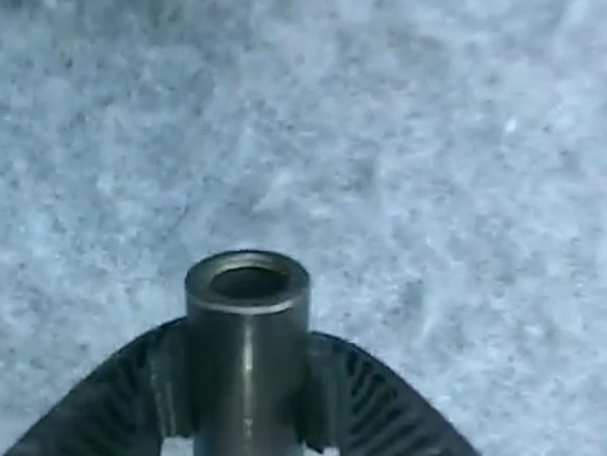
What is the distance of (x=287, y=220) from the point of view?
0.491ft

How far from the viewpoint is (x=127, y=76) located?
14.3 cm

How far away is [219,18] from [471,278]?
73 millimetres

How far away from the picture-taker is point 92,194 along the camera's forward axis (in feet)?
0.48

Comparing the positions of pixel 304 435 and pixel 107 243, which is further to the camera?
pixel 107 243

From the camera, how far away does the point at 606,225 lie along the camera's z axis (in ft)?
0.49

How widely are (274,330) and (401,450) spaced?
0.082ft

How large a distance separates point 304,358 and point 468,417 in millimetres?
59

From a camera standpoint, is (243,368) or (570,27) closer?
(243,368)

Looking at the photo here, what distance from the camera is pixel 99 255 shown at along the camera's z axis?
0.15 metres

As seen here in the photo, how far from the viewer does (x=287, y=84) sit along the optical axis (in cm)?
14.4

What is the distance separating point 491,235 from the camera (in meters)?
0.15

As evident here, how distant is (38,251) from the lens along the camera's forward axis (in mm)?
149

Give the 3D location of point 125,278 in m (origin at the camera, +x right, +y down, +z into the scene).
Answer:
(-0.036, 0.010, 0.150)

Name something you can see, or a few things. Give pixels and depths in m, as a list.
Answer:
- black sleeve (248, 371): 0.110 m

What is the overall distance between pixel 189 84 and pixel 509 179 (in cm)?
6.7

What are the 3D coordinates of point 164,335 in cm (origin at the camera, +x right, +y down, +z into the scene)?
(-2.2, 1.7, 11.8)

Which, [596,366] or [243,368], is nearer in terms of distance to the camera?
[243,368]
